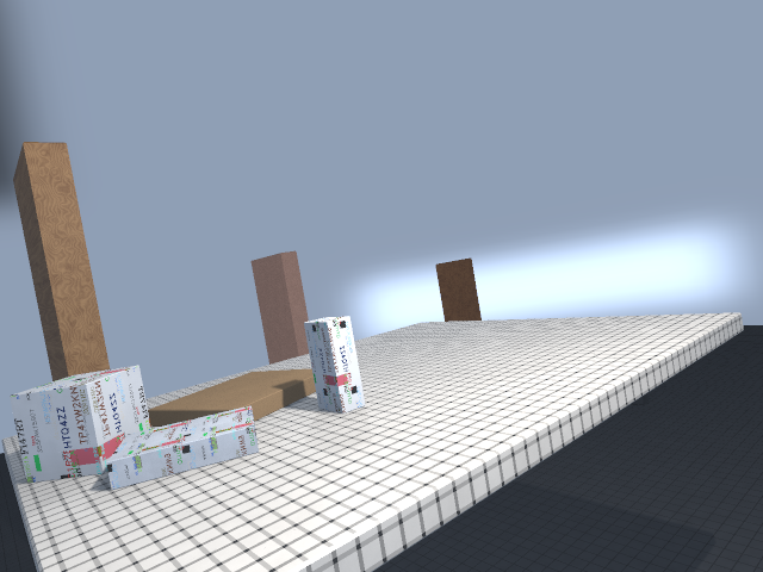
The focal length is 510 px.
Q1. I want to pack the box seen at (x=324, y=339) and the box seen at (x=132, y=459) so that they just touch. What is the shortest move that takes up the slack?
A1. 0.083 m

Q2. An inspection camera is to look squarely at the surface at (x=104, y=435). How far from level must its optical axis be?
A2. 0°

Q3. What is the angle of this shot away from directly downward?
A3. 88°

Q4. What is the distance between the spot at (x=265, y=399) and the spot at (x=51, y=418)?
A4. 0.233 m

